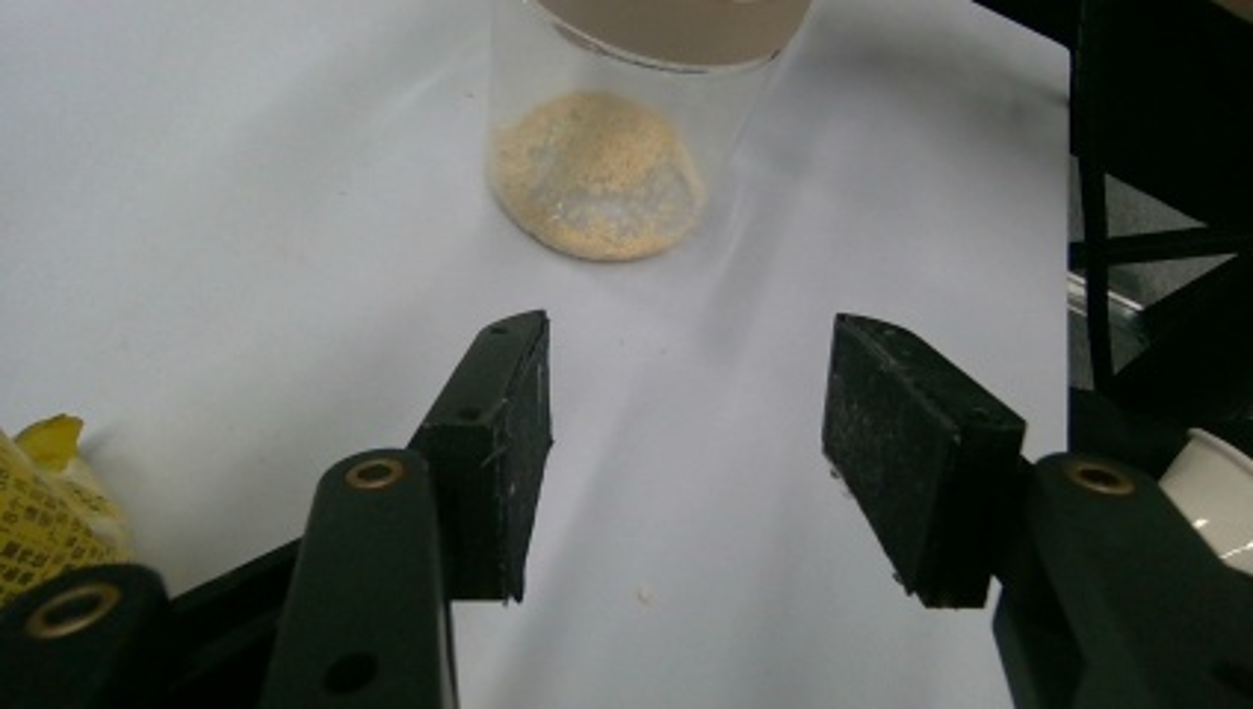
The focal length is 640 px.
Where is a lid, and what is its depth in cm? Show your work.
Pixel: (698, 33)
Edge pixels: (577, 32), (793, 32)
Size in the image = 793 - 577 = 216 px
Physical size ≈ 4.7 cm
Distance = focal length × physical size / size in the image = 640 × 4.7 / 216 = 13.9 cm
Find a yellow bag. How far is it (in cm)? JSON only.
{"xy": [63, 524], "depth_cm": 8.4}
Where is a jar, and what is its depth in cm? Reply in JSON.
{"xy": [627, 78], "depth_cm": 14.8}
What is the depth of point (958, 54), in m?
0.317
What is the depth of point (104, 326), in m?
0.167
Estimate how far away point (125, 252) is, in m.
0.178
